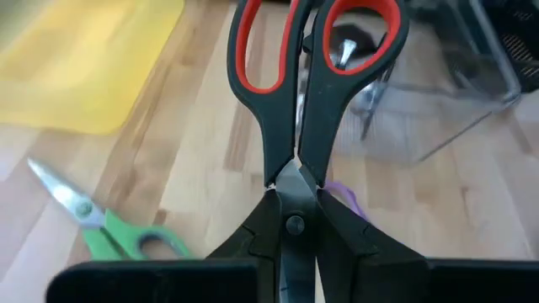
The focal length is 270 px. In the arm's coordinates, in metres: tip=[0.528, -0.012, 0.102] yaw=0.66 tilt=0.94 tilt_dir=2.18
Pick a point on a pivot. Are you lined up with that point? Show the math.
Pivot: pixel (294, 225)
Spot straight below the gripper: (297, 201)
Gap right in the picture ~ -0.002 m
Gap up in the picture ~ -0.011 m
Picture right, in the arm's axes = (cos(yaw), sin(yaw)) = (cos(0.66), sin(0.66)) = (0.790, 0.613)
Picture up, in the arm's axes = (-sin(yaw), cos(yaw)) = (-0.613, 0.790)
Move = gap right * picture right + gap up * picture up = -0.002 * (0.790, 0.613) + (-0.011) * (-0.613, 0.790) = (0.005, -0.010) m
Target = tip + move = (0.528, -0.012) + (0.005, -0.010) = (0.533, -0.022) m
Length of the move = sqrt(0.005**2 + (-0.010)**2) = 0.011 m
Lined up (within 0.02 m)? 0.011 < 0.02, so yes
